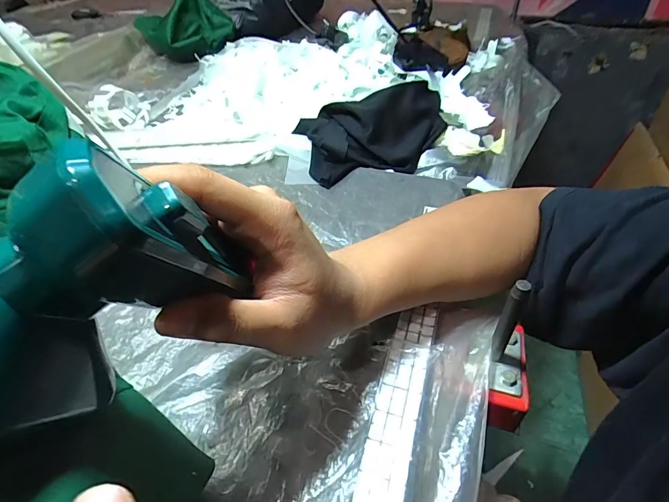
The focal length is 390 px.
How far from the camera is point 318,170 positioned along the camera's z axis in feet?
1.600

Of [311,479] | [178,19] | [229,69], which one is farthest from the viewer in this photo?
[178,19]

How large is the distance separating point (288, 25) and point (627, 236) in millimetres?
882

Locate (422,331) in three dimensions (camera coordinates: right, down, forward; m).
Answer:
(0.069, 0.064, 0.311)

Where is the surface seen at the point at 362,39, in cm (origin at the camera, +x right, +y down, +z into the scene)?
(4.4, -33.6, 62.5)

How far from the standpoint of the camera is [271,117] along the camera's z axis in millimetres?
561

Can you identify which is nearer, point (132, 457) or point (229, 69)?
point (132, 457)

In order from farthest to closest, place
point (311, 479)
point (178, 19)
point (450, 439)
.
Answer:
point (178, 19) → point (450, 439) → point (311, 479)

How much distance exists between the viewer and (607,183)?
142.7 centimetres

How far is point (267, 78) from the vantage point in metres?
0.597

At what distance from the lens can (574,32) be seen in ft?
4.469

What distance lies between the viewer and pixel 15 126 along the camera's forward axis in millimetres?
362

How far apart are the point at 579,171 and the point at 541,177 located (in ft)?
0.580

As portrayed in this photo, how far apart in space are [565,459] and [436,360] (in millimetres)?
1018

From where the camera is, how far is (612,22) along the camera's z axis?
1341mm

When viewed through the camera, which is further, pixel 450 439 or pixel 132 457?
pixel 450 439

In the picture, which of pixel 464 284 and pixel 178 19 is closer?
pixel 464 284

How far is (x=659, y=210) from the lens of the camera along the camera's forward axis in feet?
0.871

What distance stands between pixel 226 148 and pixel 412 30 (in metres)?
0.467

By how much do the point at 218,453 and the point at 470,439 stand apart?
0.531ft

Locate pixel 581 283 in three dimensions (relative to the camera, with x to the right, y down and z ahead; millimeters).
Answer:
(191, 25, 305)

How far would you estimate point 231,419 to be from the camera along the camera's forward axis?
26.2cm

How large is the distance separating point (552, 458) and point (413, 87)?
1016mm
